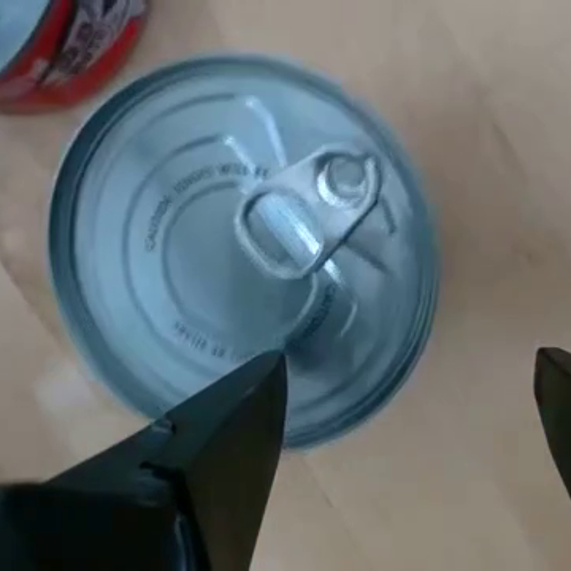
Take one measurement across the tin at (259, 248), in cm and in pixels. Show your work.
True size ≈ 8.6 cm
Edges: (52, 203), (437, 287)
Size in pixels = sqrt((437 - 52)^2 + (287 - 203)^2) = 394 px
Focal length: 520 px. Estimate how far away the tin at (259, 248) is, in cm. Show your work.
Depth = focal length * true size / size in pixels = 520 * 8.6 / 394 = 11.4 cm
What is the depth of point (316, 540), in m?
0.166
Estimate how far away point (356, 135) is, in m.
0.106
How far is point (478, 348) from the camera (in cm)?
14.6
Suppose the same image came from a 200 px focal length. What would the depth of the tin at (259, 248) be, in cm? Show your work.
Depth = focal length * true size / size in pixels = 200 * 8.6 / 394 = 4.4 cm
